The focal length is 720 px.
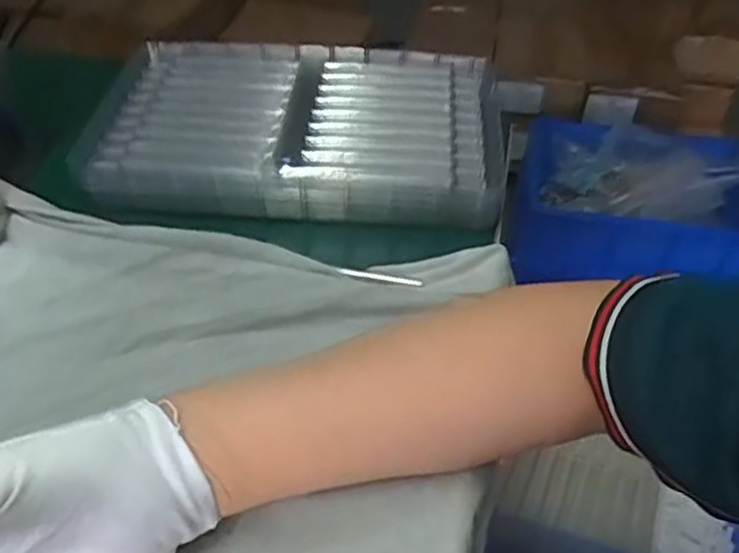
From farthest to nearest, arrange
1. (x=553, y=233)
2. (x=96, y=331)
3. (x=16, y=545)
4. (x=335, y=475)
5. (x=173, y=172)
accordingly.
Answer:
(x=553, y=233), (x=173, y=172), (x=96, y=331), (x=335, y=475), (x=16, y=545)

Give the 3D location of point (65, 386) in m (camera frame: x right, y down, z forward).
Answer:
(-0.165, 0.059, 0.388)

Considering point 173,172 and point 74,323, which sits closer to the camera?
point 74,323

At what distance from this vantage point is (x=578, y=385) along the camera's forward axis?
31.9cm

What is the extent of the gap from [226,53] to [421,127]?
182 millimetres

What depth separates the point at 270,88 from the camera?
1.755ft

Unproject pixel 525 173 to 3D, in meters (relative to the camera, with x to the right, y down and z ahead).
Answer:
(0.283, -0.187, 1.299)

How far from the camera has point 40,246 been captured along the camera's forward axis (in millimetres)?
443

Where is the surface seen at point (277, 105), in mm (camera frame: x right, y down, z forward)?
(-67, -124, 519)

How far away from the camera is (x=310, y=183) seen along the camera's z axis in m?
0.459

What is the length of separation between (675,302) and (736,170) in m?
1.134

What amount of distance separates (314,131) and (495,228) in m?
0.138

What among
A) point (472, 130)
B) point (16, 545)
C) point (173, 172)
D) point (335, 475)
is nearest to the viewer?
point (16, 545)

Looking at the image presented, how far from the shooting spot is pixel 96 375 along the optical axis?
0.392 meters

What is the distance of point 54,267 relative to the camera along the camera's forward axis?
43.4cm

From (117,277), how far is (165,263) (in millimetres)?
30

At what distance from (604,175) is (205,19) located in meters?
0.813

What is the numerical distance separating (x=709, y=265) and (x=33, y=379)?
4.157 ft

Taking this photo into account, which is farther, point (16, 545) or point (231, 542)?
point (231, 542)

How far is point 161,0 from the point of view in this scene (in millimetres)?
1369

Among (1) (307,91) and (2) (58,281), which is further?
(1) (307,91)

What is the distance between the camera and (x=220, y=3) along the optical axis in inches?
53.19

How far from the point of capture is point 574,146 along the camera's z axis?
131.8 centimetres
